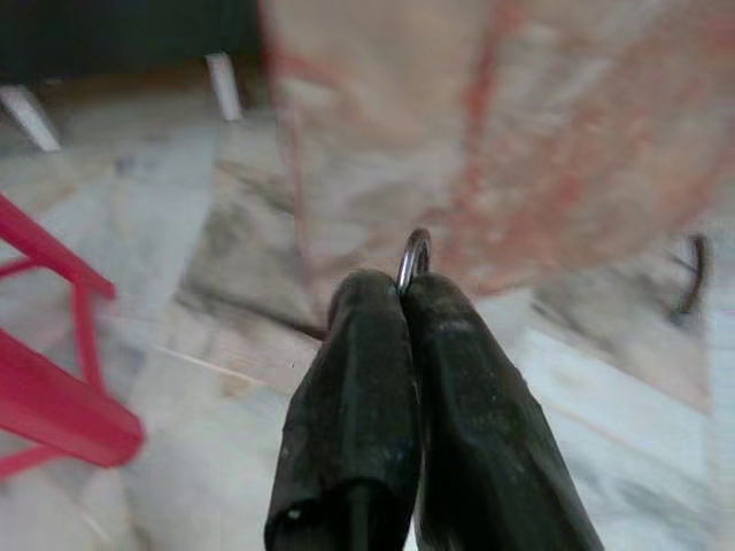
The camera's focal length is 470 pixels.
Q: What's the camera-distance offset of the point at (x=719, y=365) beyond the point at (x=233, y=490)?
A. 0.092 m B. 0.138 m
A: B.
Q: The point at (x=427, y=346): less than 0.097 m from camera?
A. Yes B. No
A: A.
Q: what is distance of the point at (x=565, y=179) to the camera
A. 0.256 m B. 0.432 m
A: B.
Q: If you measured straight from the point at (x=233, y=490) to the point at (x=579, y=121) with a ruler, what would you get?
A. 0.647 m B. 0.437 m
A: A.
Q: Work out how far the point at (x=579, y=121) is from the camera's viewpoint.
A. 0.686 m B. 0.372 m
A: B.
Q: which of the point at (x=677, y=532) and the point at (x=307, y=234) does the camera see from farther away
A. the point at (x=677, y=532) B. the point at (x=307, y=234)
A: A.
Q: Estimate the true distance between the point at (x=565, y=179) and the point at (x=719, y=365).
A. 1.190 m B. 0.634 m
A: B.
